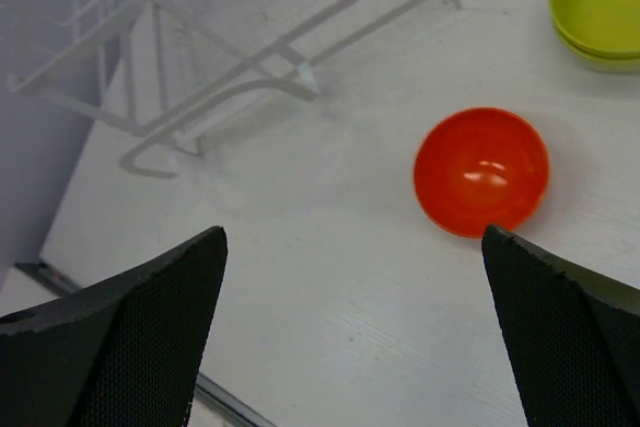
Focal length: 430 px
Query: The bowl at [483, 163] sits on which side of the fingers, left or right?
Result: The answer is right.
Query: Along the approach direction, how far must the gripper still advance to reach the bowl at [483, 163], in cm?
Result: 17.6 centimeters in the pointing direction.
